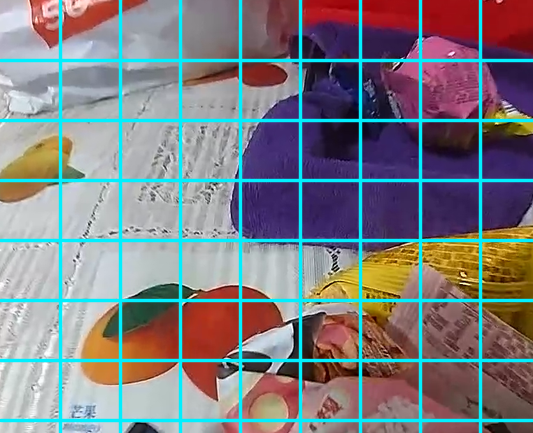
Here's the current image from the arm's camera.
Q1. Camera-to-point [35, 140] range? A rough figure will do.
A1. 290mm

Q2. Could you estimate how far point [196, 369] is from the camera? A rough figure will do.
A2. 149mm

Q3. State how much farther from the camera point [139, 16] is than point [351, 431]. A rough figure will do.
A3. 201mm

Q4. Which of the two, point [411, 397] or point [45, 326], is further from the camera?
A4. point [45, 326]

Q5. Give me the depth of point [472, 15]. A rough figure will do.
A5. 297mm

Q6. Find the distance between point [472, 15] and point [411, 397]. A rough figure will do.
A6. 328mm

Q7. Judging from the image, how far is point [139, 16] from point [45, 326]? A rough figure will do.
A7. 220mm

